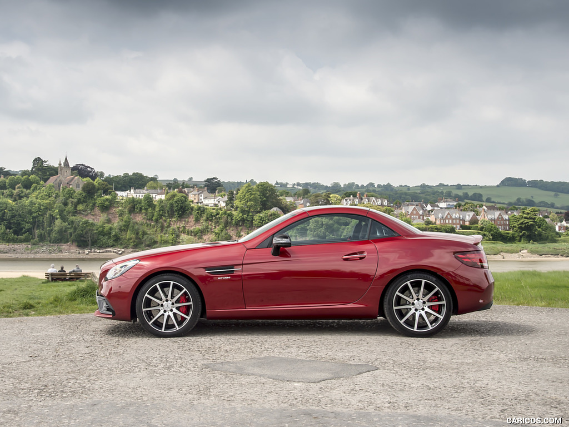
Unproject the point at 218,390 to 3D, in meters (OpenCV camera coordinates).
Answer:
(-0.49, 1.30, 3.88)

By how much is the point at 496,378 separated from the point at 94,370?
332cm

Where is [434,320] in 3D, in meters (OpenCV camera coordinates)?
(1.68, 1.20, 5.87)

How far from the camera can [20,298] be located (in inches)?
583

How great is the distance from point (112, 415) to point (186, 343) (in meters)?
2.21

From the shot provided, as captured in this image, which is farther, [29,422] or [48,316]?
[48,316]

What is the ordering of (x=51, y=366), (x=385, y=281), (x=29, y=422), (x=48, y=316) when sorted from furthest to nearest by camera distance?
(x=48, y=316) → (x=385, y=281) → (x=51, y=366) → (x=29, y=422)

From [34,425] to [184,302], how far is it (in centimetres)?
280

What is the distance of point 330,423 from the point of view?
315 centimetres

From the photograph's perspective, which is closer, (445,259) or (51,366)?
(51,366)

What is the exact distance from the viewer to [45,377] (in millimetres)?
4262

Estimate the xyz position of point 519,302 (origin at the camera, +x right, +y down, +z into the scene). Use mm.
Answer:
(4039, 1534, 9031)

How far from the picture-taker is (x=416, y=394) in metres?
3.74

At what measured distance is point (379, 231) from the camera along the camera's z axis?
20.1 ft

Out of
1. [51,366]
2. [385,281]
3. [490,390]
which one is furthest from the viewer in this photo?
[385,281]

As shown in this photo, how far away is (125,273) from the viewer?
5.97 m

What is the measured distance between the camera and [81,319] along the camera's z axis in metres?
7.22

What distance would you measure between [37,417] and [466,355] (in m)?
3.70

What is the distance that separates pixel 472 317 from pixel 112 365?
505cm

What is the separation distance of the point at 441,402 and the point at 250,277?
2772mm

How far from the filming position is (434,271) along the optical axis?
587 cm

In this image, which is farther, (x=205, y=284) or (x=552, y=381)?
(x=205, y=284)

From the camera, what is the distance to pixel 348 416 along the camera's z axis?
3.27 metres
